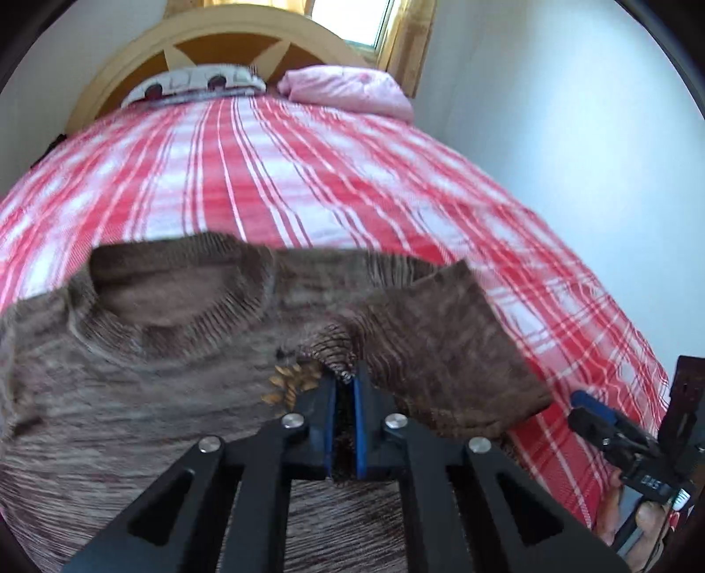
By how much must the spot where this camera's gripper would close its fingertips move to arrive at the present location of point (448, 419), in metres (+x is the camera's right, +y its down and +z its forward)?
(0.067, 0.042, 0.022)

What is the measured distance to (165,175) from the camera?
0.321m

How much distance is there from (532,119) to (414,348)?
181.9 centimetres

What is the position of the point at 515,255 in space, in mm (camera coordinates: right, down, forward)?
(279, -72, 371)

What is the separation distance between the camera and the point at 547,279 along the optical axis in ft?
1.160

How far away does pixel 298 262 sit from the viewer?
0.755 feet

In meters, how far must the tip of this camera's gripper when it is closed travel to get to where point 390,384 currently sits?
0.049

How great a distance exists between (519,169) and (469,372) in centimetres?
173.0

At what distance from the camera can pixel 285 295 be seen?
20.7 cm

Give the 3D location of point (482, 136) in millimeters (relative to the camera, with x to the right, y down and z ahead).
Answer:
(967, -1147, 1453)

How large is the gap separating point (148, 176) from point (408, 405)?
0.468m

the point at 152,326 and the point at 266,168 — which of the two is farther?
the point at 266,168

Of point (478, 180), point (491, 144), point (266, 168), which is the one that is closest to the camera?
point (266, 168)

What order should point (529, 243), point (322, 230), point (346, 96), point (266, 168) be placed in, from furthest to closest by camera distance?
point (346, 96), point (529, 243), point (266, 168), point (322, 230)

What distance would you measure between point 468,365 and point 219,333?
185mm

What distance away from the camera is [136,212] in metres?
0.242

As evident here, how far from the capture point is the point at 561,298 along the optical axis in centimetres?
32.6

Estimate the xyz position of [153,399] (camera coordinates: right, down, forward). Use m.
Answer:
(-0.121, 0.063, 0.132)

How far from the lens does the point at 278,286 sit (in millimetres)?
211

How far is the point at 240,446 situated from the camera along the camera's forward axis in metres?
0.067

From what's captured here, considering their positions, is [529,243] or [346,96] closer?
[529,243]

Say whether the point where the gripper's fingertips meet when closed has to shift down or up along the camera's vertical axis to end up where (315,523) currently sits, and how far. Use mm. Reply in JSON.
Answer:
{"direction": "down", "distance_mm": 89}

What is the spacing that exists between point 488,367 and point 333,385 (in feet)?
0.475

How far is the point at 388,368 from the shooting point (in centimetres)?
17.2

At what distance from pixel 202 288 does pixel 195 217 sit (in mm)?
114

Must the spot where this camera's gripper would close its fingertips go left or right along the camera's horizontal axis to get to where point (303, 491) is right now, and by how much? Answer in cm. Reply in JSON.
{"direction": "left", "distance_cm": 2.2}
